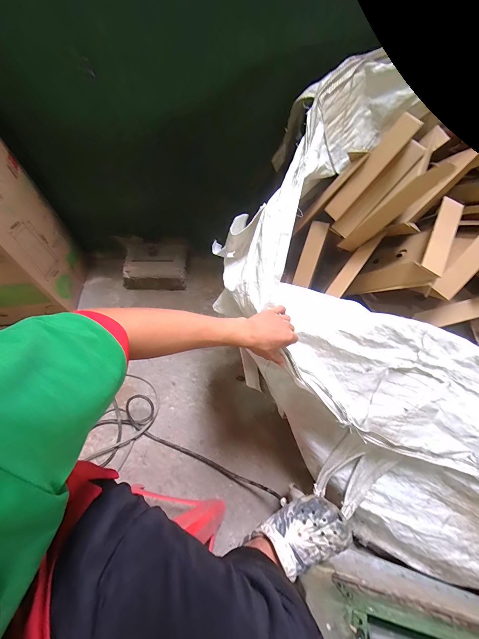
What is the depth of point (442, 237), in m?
0.632
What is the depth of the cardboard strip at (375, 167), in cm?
62.7
